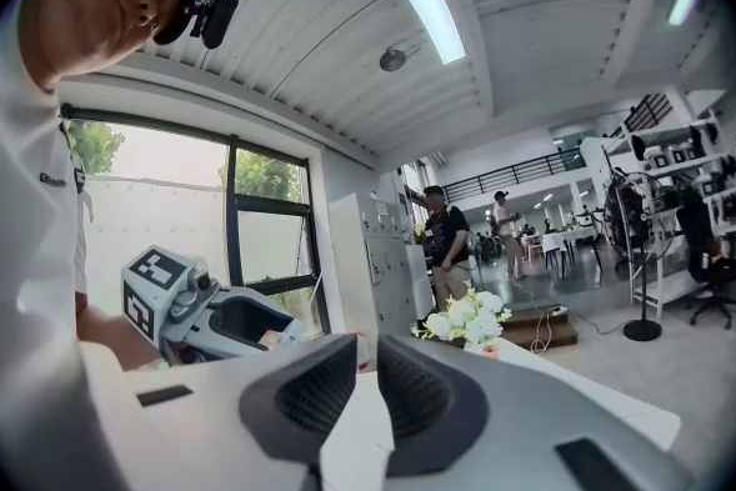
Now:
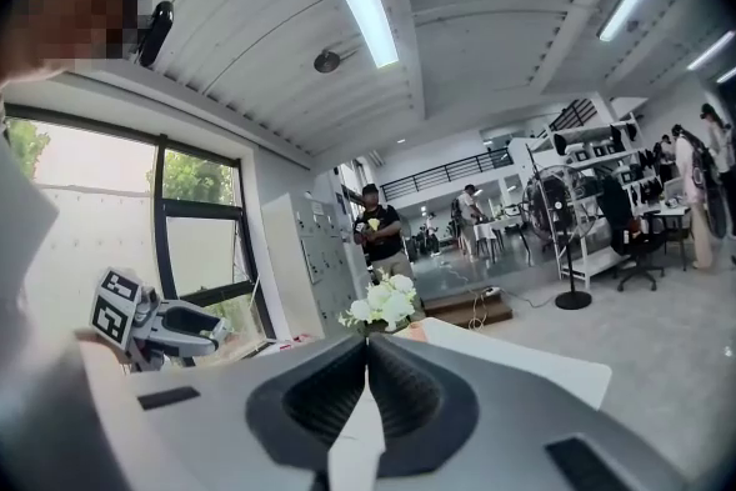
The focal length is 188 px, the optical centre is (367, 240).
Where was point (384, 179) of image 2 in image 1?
[447, 179]
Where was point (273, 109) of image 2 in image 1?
[338, 110]
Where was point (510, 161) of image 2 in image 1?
[582, 163]
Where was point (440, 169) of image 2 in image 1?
[507, 170]
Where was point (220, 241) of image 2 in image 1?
[287, 236]
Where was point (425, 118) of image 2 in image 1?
[493, 116]
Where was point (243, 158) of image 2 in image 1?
[310, 157]
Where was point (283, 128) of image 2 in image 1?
[348, 128]
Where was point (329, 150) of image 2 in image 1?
[393, 150]
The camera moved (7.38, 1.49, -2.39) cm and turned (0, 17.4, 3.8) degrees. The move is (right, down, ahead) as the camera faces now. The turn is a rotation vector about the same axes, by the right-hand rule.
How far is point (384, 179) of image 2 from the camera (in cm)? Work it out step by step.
Same point in image 1: (447, 179)
Lens distortion: small
With the camera's turn undone = (447, 179) rotated by (0, -17.4, -3.8) degrees = (382, 180)
Disparity in x = 382 − 384 = -2 px, too small to triangulate
Depth by eye ≈ 452.9 cm
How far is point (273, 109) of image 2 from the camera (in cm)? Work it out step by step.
Same point in image 1: (338, 110)
Lens distortion: too large to triangulate
Depth by eye ≈ 175.3 cm
